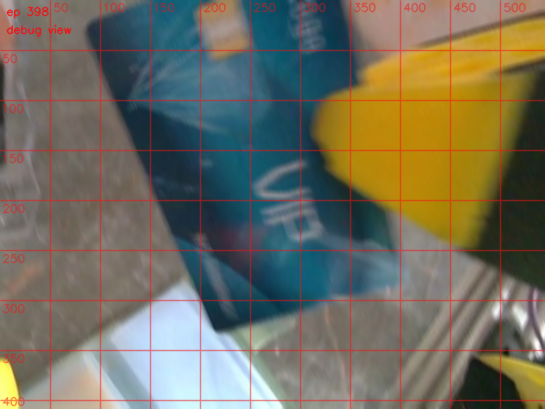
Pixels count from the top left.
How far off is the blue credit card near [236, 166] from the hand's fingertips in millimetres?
48
